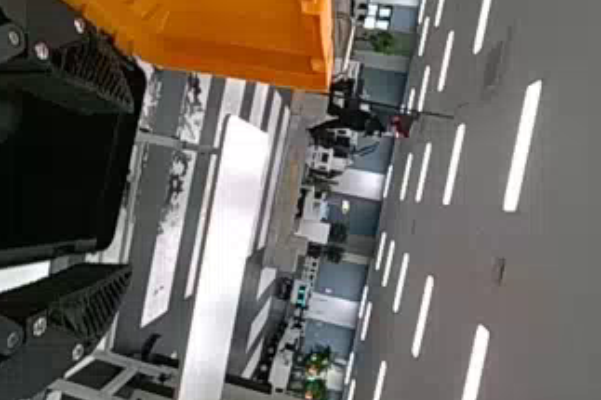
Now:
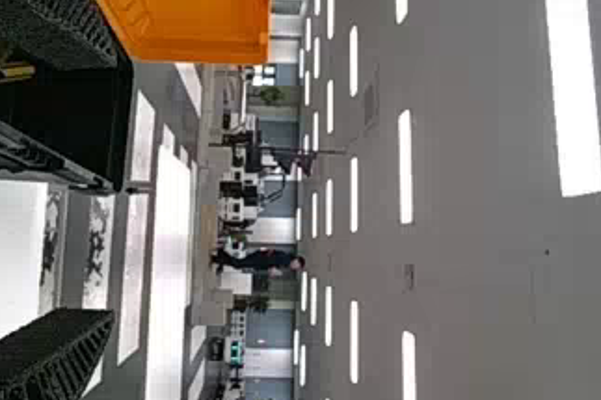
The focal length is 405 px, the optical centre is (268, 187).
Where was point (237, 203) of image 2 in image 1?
[326, 153]
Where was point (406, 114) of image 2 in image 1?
[537, 85]
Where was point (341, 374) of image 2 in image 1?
[402, 345]
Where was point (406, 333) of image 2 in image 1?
[481, 327]
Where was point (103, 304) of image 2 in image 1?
[175, 243]
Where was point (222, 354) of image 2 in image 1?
[289, 294]
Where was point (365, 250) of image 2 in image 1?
[454, 227]
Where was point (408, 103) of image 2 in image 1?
[541, 71]
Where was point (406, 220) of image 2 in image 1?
[509, 208]
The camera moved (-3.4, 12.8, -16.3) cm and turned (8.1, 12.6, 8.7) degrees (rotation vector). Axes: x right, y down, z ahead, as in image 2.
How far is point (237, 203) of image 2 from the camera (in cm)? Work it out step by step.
In image 1: (326, 153)
Lens distortion: small
With the camera's turn undone = (326, 153) rotated by (-8.1, -12.6, -8.7) degrees = (235, 209)
Shift in y = 209 − 203 = 6 px, too small to triangulate
Depth ≈ 966.0 cm
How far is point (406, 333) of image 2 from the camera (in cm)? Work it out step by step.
In image 1: (481, 327)
Lens distortion: small
With the camera's turn undone = (481, 327) rotated by (-8.1, -12.6, -8.7) degrees = (407, 351)
Shift in y = 351 − 333 = 18 px
Pixels from centre = 351 − 187 = 164 px
Depth = (focal length × move down − pixels from centre × move ahead) / shift = (405 × 12.8 − 164 × (-16.3)) / 18 = (5184 − (-2673.2)) / 18 = 7857.2 / 18 = 436.5 cm
